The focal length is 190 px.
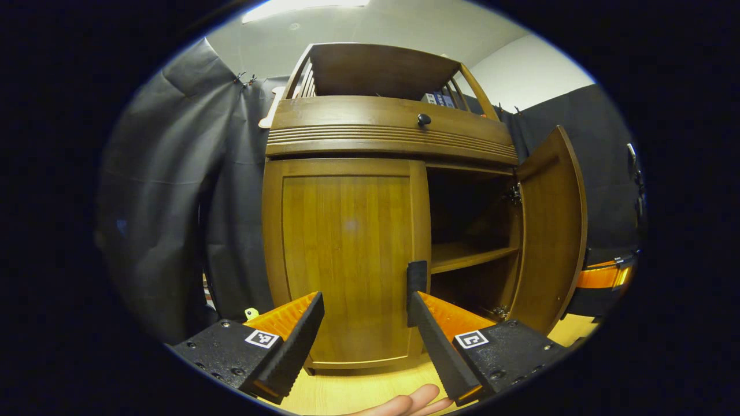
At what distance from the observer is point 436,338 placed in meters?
0.074

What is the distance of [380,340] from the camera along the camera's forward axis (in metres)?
0.254

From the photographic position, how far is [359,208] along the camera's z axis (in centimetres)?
26.7

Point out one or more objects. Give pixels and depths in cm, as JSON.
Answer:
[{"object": "cabinet", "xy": [387, 124], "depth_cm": 28.5}]

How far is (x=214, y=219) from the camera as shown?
1.674 ft

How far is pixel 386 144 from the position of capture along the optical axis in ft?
0.909

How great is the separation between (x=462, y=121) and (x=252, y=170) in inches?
29.31

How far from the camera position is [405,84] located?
2.031ft

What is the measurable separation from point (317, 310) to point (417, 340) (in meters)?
0.270

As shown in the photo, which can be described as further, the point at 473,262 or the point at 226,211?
the point at 226,211

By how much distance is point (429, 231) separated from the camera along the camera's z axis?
0.277 m

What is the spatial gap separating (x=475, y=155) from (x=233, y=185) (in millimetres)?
801

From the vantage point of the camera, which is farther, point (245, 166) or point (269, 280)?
point (245, 166)

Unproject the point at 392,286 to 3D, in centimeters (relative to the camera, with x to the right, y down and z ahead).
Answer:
(3.5, 13.4, 26.4)

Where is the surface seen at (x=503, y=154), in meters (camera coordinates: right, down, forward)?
(0.304, -0.146, 0.321)

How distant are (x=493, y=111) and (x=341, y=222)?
1.692ft

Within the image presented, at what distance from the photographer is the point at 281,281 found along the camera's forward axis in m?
0.235

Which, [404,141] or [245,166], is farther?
[245,166]
